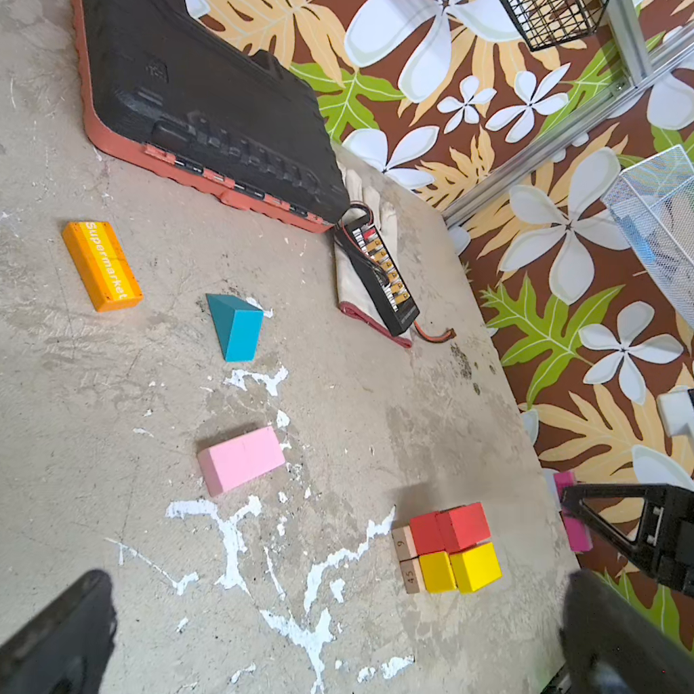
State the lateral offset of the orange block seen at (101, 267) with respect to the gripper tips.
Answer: I'd say 15.2 centimetres to the left.
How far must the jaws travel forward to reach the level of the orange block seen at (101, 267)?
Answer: About 22.9 centimetres along the axis.
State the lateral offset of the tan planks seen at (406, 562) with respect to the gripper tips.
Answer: Estimate: 6.4 centimetres to the right.
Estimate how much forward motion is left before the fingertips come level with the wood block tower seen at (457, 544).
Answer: 20.6 centimetres more.
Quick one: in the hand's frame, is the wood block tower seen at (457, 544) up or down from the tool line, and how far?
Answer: Shift 22.6 centimetres down.
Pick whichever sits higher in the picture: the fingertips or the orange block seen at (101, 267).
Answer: In the picture, the orange block seen at (101, 267) appears higher than the fingertips.
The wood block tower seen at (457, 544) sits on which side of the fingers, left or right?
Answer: My answer: right.
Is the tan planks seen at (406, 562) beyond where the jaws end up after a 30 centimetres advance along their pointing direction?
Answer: No.
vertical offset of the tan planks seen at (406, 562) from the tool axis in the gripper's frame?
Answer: You'd move 25.7 centimetres down.
